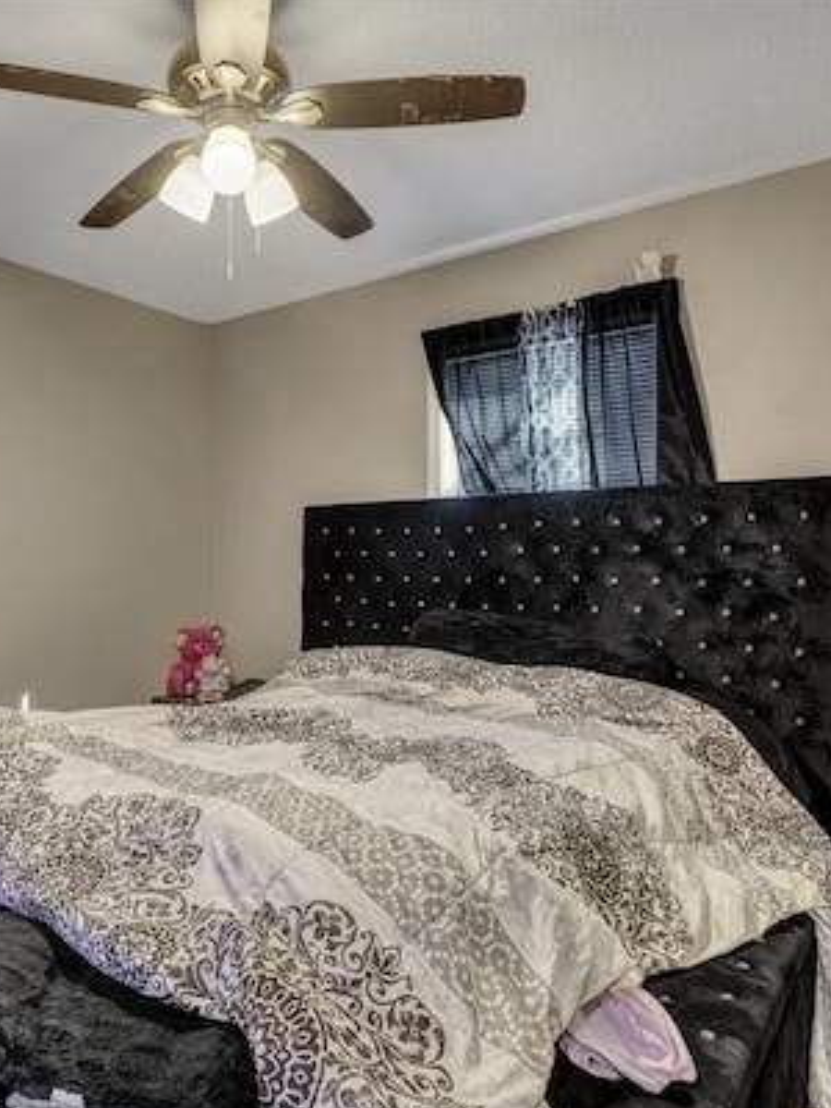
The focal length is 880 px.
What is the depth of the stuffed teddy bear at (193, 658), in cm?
414.1
